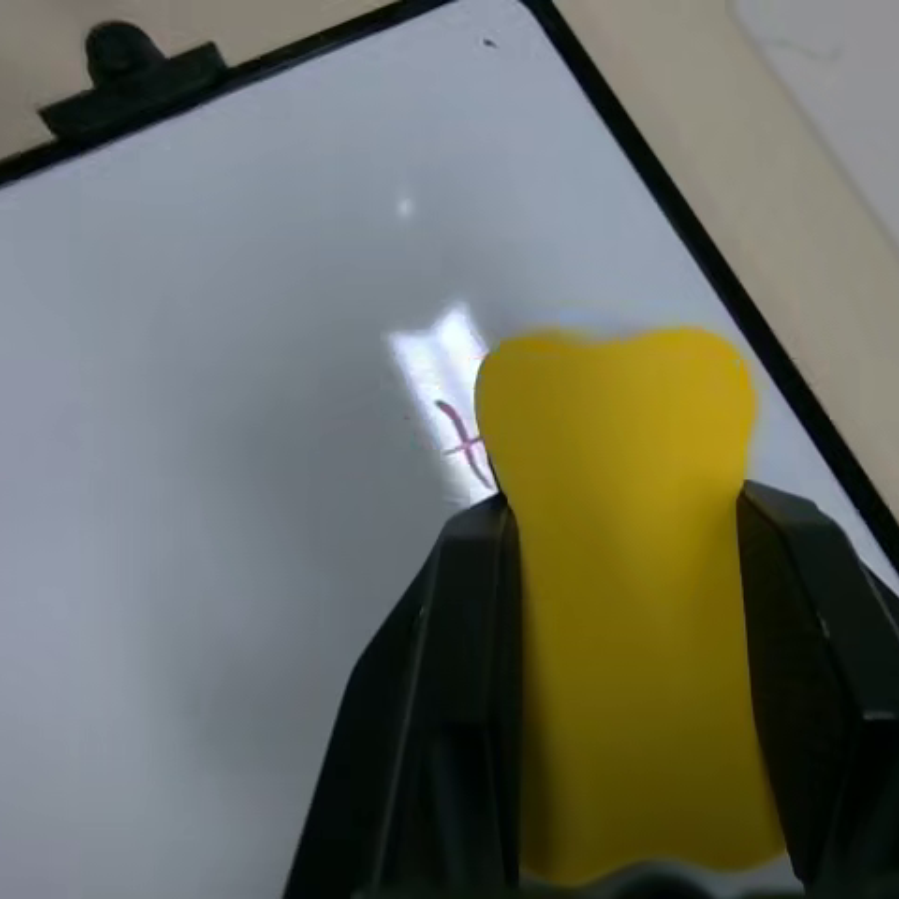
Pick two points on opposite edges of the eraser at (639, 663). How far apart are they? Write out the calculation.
True span ≈ 6.1 cm
Endpoints: (610, 339), (657, 856)
Span in pixels = √((657 - 610)² + (856 - 339)²) = 519 px
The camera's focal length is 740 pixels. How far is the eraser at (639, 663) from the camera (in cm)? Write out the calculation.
Distance from the camera = focal length × true span / span in pixels = 740 × 6.1 / 519 = 8.7 cm
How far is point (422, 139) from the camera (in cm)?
12.5
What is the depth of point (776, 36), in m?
0.15
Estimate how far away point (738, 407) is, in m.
0.10
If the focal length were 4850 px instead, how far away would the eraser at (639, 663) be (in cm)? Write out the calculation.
Distance from the camera = focal length × true span / span in pixels = 4850 × 6.1 / 519 = 57.0 cm
